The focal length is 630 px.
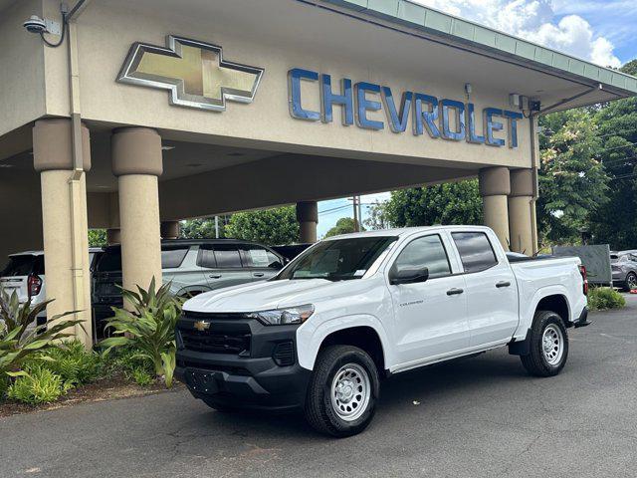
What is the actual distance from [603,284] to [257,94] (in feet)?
40.8

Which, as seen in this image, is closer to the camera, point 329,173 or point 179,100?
point 179,100

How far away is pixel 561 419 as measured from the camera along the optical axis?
18.9 ft

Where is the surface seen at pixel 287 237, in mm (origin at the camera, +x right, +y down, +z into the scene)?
(-2213, -105, 44125)

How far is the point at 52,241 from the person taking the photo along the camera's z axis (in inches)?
335

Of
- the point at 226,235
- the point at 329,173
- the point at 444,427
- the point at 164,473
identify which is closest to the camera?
the point at 164,473

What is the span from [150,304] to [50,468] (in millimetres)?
3569

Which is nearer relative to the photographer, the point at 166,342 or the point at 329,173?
the point at 166,342

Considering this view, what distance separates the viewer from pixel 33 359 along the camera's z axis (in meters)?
7.31

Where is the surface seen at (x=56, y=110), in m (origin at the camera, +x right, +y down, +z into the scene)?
(-3.44, -1.69, 8.20)

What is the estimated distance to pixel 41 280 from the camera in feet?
35.8

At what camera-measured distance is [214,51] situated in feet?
31.8

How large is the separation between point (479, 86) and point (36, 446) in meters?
12.0

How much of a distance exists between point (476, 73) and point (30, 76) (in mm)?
8883

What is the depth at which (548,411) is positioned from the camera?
6.04 metres

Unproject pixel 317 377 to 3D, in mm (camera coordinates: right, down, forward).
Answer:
(-13, 1169, 5262)

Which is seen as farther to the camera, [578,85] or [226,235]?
[226,235]

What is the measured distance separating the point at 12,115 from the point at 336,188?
36.2ft

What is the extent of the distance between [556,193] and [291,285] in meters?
23.2

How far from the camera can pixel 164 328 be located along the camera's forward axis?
8000 millimetres

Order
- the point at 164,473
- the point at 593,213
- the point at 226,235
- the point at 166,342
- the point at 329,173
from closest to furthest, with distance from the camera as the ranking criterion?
the point at 164,473
the point at 166,342
the point at 329,173
the point at 593,213
the point at 226,235

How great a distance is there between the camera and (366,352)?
5902mm

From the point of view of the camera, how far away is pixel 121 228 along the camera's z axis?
9453 millimetres
